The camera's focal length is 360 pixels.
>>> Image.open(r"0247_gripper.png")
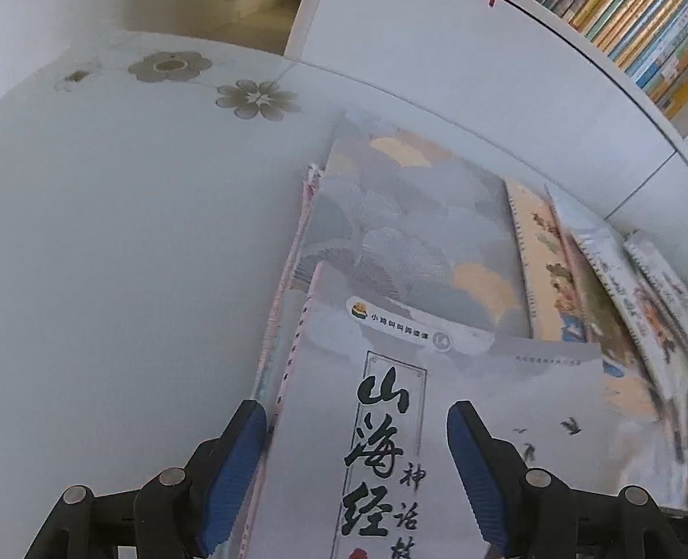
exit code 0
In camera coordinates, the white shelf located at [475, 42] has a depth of 30.2 centimetres.
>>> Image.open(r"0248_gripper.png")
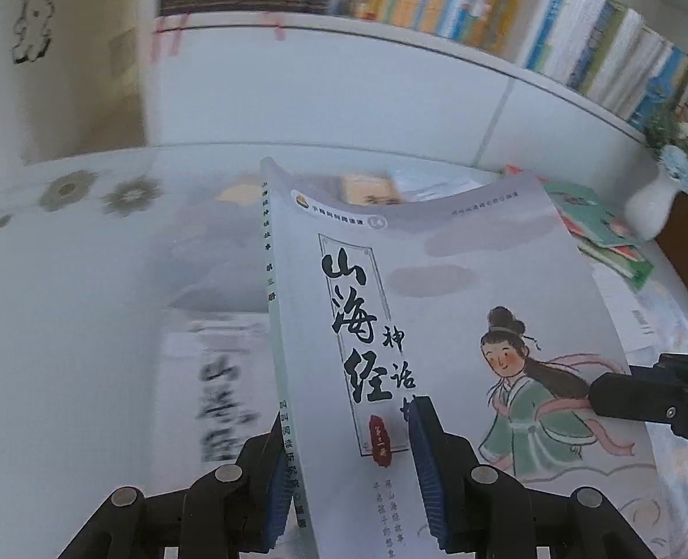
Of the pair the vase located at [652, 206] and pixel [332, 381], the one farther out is the vase located at [652, 206].
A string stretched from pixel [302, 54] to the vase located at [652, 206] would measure 66.0 centimetres.
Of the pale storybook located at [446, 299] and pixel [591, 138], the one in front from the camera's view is the pale storybook located at [446, 299].
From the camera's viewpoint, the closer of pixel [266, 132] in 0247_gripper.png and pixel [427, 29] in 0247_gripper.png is pixel [266, 132] in 0247_gripper.png.
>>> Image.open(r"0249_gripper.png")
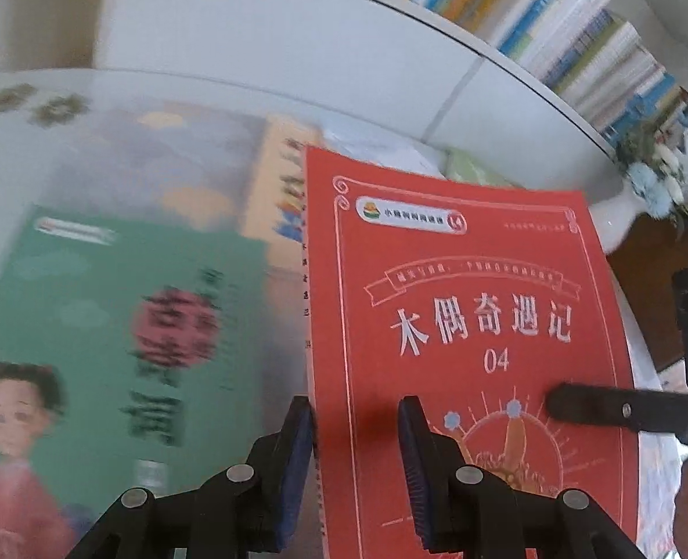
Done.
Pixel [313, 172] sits 16.9 centimetres from the camera.
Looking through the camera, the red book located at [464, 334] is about 14.9 centimetres away.
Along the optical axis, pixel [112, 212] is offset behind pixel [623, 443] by 8.7 centimetres.
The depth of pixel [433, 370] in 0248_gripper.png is 12.9 centimetres.
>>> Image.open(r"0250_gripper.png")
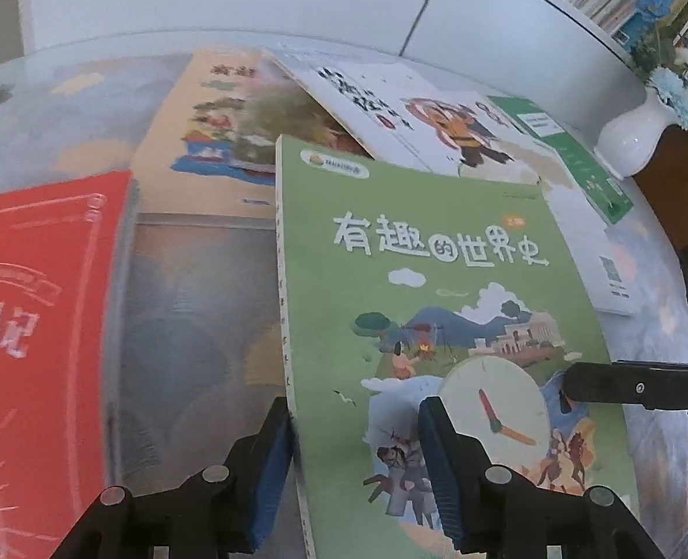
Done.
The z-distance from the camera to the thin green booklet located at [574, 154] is 39.0 centimetres.
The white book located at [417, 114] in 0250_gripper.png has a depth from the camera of 27.1 centimetres.
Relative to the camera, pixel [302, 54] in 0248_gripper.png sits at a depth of 38.2 centimetres.
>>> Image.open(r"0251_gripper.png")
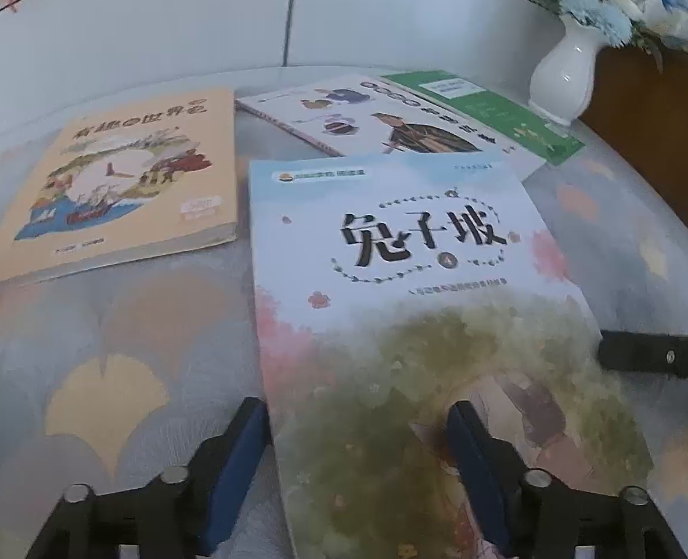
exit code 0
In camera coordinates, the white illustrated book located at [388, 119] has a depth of 28.2 centimetres.
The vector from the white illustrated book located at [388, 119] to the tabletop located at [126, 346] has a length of 25.9 centimetres.
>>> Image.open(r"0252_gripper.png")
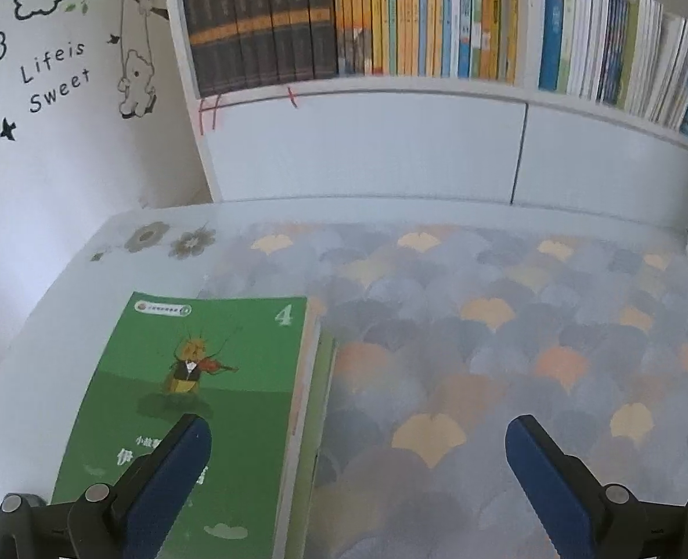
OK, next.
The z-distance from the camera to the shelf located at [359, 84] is 44.1 centimetres.
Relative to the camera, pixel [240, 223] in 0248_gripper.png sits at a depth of 32.4 centimetres.
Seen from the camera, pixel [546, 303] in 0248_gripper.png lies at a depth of 14.6 centimetres.
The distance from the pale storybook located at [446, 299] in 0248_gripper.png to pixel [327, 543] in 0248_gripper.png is 10.7 centimetres.
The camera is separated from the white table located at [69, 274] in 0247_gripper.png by 13.8 centimetres.
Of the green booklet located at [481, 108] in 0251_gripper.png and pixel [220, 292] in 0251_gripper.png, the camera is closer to pixel [220, 292] in 0251_gripper.png.
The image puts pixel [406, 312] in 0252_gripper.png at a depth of 34.8 centimetres.
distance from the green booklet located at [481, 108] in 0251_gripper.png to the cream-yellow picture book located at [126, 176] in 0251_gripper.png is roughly 35.4 centimetres
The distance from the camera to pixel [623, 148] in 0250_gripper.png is 40.9 centimetres.
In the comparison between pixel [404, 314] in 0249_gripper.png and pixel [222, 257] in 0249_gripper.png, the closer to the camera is pixel [404, 314] in 0249_gripper.png.
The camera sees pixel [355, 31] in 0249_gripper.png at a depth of 37.5 centimetres.
